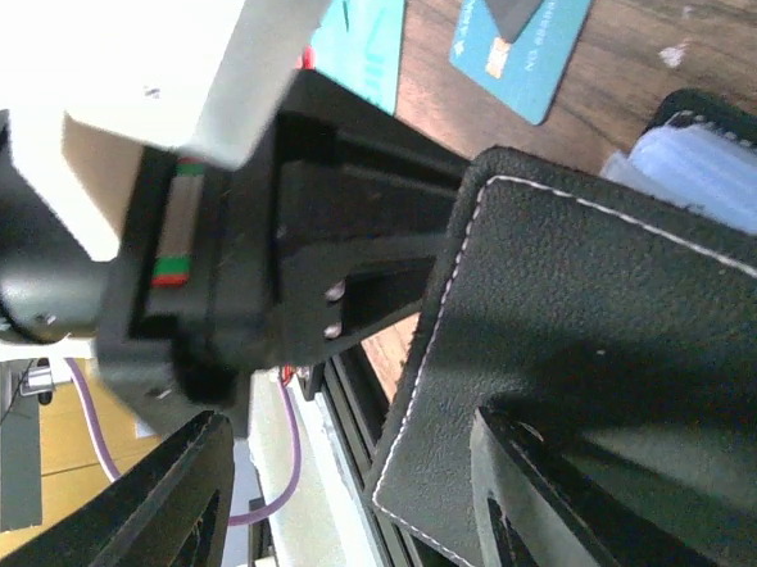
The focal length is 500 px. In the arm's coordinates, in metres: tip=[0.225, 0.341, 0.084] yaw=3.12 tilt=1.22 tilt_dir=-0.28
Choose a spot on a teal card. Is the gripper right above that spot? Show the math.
Teal card: at (521, 72)
Where the gripper would land: (446, 420)
Offset right in the image ≈ -0.045 m (measured in the arm's xy plane; from this camera angle, the point appears right of the landing spot)
Offset up in the image ≈ 0.077 m
Image right, in the arm's axes = (cos(yaw), sin(yaw)) = (cos(3.12), sin(3.12)) = (-1.000, 0.022)
Image up, in the arm's axes = (-sin(yaw), cos(yaw)) = (-0.022, -1.000)
Move = offset right * image right + offset up * image up = -0.045 * (-1.000, 0.022) + 0.077 * (-0.022, -1.000) = (0.043, -0.078) m
Goal = tip + move = (0.225, 0.341) + (0.043, -0.078) = (0.268, 0.263) m
Length of the move = sqrt(0.043^2 + (-0.078)^2) = 0.089 m
Lined up (within 0.02 m)? 0.089 >= 0.02, so no
